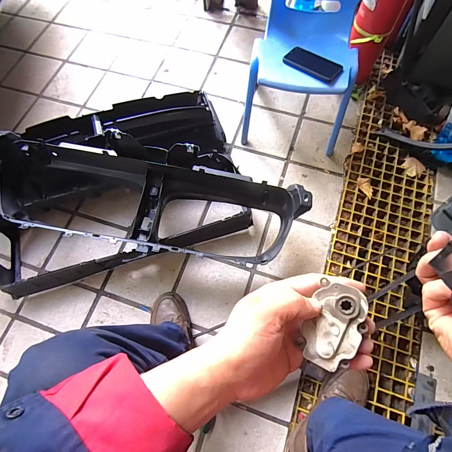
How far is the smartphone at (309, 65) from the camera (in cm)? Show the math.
Opposite edges: (287, 53), (338, 76)
Real span across the view: about 16.5 cm
Apparent span = sqrt((338 - 287)^2 + (76 - 53)^2) = 56 px
Focal length: about 290 px
Depth = focal length * real span / apparent span = 290 * 16.5 / 56 = 85.4 cm
